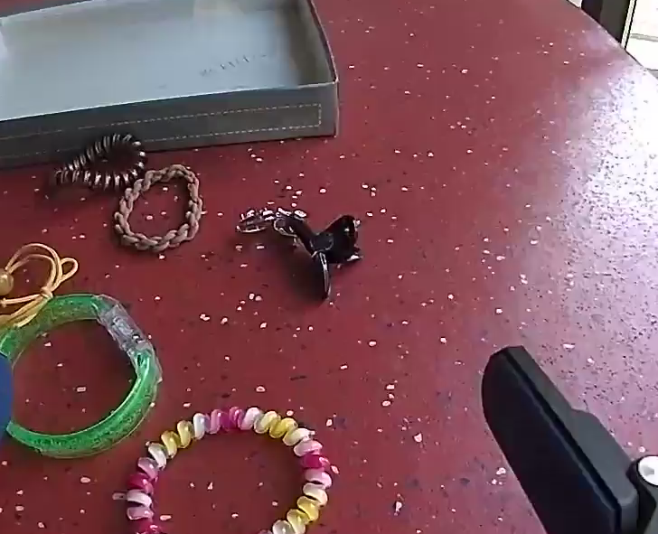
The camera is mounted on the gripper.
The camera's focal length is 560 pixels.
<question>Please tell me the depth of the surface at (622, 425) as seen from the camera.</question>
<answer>204 mm</answer>
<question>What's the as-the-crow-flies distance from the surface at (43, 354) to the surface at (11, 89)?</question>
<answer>264 mm</answer>
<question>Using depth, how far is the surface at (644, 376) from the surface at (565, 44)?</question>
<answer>322 mm</answer>
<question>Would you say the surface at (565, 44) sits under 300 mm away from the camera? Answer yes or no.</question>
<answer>No</answer>
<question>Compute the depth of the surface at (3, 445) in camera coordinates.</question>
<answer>190 mm</answer>
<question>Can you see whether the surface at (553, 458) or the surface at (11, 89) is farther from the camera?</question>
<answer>The surface at (11, 89)</answer>
